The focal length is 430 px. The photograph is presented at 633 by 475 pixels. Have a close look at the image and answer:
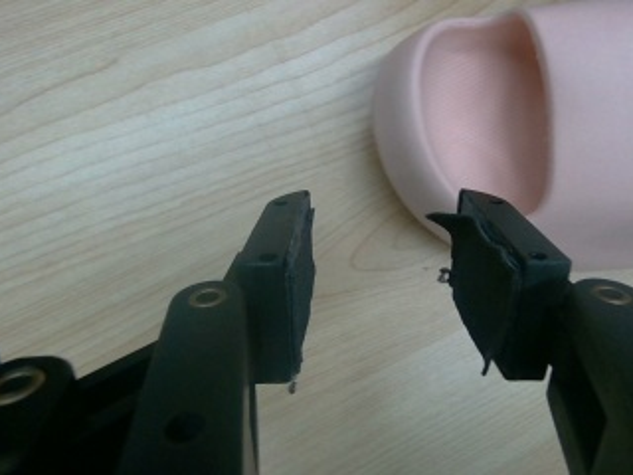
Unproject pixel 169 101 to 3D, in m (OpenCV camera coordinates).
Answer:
(-0.066, -0.061, 0.200)

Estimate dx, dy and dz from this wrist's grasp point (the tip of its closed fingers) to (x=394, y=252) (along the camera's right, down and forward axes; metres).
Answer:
(0.015, -0.001, 0.081)

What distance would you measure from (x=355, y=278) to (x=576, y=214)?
93 millimetres

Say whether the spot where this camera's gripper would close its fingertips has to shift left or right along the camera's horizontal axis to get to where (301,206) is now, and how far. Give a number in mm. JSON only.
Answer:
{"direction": "left", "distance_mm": 24}

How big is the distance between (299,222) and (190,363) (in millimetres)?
44

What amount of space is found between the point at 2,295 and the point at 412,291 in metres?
0.172

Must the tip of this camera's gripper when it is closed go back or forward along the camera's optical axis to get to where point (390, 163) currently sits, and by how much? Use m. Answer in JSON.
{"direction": "forward", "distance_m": 0.065}

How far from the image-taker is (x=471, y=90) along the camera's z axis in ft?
0.593

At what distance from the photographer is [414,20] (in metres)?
0.208

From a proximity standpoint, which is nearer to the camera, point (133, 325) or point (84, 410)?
point (84, 410)

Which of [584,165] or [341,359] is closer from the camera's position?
[584,165]

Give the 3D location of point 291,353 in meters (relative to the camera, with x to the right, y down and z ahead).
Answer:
(-0.005, 0.023, 0.086)

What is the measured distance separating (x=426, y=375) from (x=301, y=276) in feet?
0.390

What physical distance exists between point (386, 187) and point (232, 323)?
13.9 cm

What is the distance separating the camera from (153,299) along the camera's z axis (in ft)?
0.618

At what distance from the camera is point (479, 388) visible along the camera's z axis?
185mm

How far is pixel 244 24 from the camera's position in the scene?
0.206 metres

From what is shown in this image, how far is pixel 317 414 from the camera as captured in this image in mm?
183

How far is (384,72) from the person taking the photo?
18.1 centimetres

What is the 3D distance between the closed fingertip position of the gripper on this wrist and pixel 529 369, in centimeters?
4.2

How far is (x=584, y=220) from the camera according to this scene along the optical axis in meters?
0.157

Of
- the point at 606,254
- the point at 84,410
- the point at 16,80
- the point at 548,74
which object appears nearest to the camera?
the point at 84,410

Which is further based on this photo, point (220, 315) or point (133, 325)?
point (133, 325)

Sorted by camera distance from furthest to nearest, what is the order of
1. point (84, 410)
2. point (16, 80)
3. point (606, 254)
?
point (16, 80) > point (606, 254) > point (84, 410)

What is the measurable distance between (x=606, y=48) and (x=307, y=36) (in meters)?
0.127

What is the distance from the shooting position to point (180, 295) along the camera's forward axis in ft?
0.258

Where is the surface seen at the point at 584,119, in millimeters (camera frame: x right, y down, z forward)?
(97, -43, 146)
